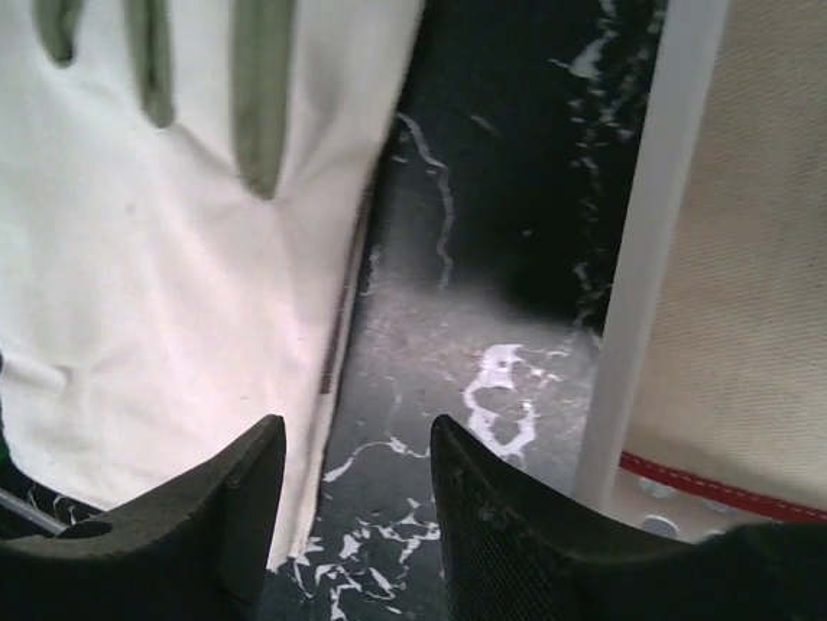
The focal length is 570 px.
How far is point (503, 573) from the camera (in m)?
0.071
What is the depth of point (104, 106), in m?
0.165
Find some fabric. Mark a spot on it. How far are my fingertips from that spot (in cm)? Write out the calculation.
Where the fingertips would meet: pixel (358, 428), depth ≈ 14.9 cm
Fabric: pixel (732, 408), depth ≈ 15.8 cm
Forward = object depth − fingertip depth = 15.8 − 14.9 = 0.9 cm
Right of the fingertips ≈ 10.5 cm
Down from the fingertips ≈ -0.4 cm
Distance = √(forward² + right² + down²) = √(0.9² + 10.5² + (-0.4)²) = 10.5 cm
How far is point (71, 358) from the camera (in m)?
0.217
